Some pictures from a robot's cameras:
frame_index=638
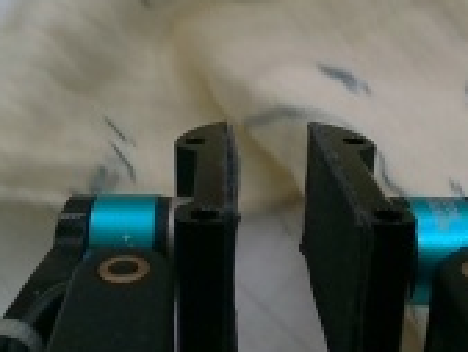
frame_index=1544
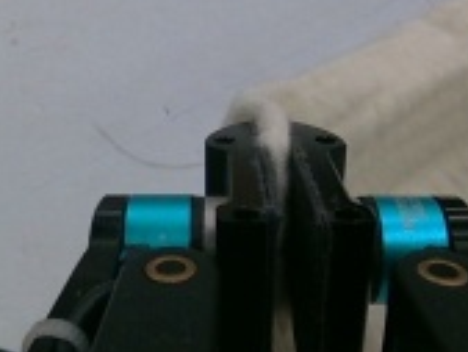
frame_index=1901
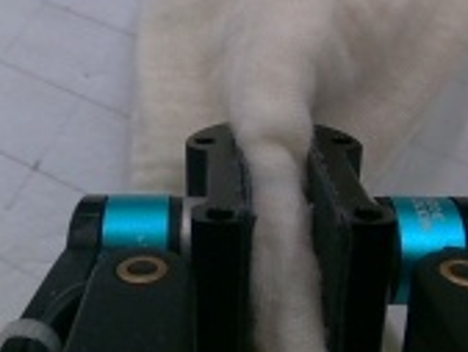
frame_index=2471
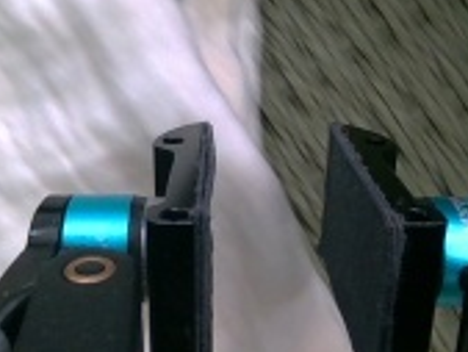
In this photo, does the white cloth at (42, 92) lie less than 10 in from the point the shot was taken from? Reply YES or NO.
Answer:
YES.
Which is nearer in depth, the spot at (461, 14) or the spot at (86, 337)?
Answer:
The spot at (86, 337).
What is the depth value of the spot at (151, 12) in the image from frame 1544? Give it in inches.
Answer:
9.3 in.
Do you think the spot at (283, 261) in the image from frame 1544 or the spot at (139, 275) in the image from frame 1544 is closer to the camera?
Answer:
The spot at (139, 275) in the image from frame 1544.
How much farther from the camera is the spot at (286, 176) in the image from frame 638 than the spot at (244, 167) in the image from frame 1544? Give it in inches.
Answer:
2.2 in.
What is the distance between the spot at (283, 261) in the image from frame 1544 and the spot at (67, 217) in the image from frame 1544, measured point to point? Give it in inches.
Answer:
3.8 in.
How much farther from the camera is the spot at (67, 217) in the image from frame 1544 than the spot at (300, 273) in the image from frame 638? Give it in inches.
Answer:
1.1 in.
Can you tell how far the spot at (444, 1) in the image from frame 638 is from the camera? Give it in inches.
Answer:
7.0 in.
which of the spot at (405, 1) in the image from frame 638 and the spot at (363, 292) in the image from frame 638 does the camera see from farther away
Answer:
The spot at (405, 1) in the image from frame 638.
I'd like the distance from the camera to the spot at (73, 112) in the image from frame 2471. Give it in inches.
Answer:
6.1 in.
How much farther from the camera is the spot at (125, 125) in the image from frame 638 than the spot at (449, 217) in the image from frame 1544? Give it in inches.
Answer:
2.1 in.
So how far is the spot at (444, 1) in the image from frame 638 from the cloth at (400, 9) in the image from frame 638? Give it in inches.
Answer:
0.7 in.
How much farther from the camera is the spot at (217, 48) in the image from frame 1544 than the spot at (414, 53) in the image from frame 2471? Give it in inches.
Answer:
2.6 in.
